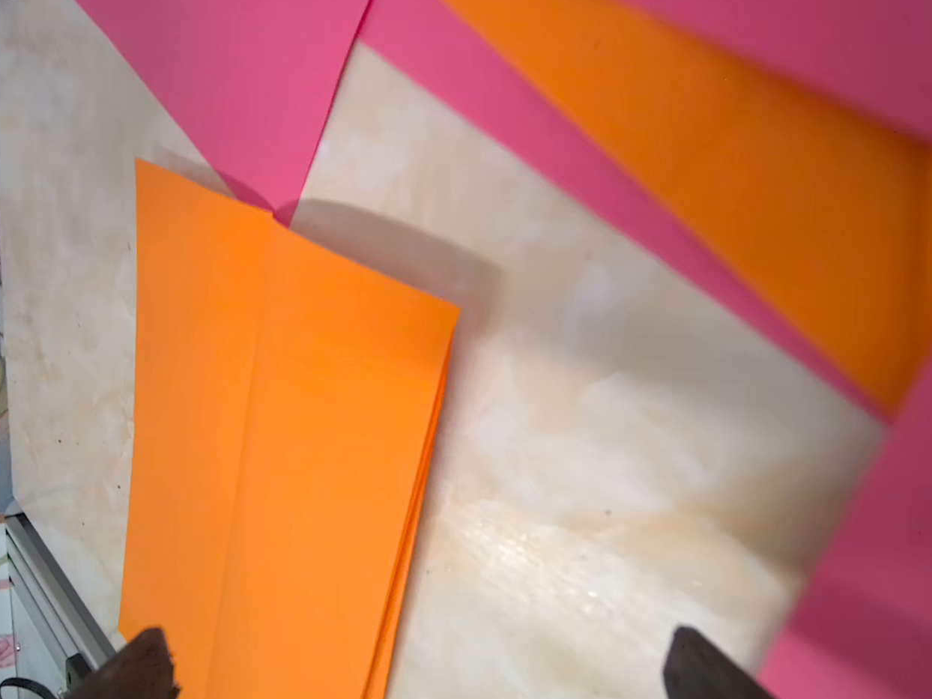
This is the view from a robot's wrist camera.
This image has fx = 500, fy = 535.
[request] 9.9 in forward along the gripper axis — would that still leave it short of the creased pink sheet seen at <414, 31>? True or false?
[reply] false
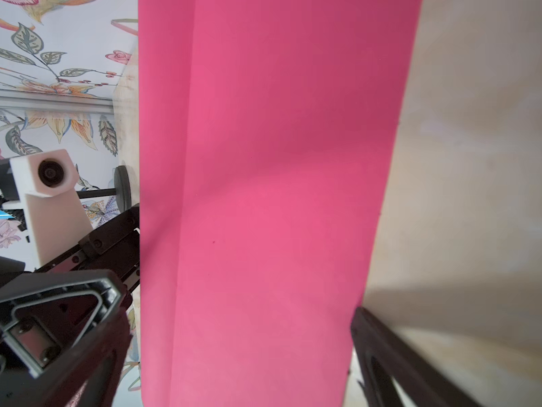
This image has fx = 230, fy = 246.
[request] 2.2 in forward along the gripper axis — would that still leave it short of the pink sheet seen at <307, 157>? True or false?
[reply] false
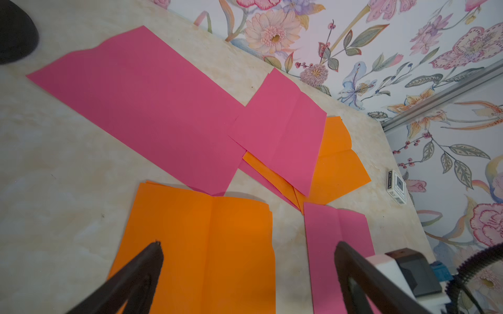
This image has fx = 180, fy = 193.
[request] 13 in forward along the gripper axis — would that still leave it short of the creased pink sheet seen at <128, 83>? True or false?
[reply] false
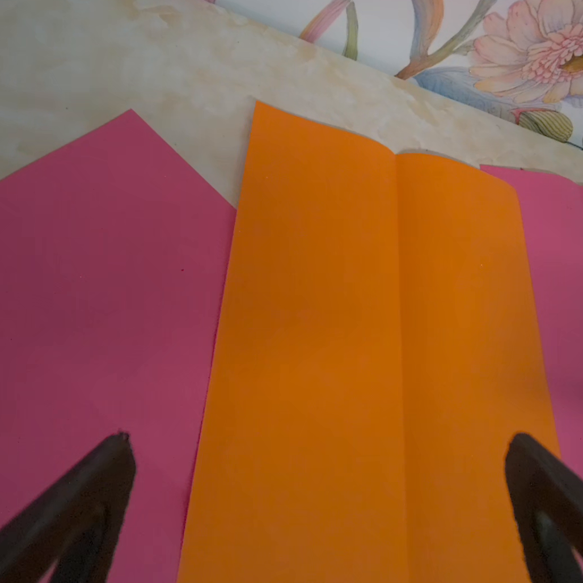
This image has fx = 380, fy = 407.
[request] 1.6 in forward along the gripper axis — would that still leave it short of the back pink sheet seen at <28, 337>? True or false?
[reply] true
